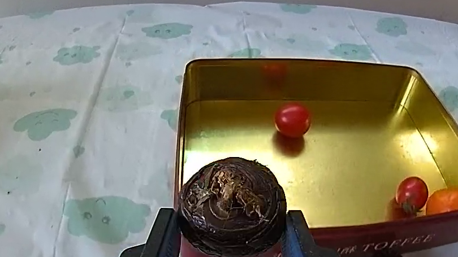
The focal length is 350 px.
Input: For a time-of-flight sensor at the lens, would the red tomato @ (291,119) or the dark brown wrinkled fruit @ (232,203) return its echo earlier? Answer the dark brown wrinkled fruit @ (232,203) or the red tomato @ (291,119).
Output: the dark brown wrinkled fruit
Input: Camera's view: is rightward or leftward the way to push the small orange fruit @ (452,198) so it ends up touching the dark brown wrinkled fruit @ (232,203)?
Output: leftward
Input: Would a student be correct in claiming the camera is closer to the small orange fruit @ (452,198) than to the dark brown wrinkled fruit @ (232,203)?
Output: no
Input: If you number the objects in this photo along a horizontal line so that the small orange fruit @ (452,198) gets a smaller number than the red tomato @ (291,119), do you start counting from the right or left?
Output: right
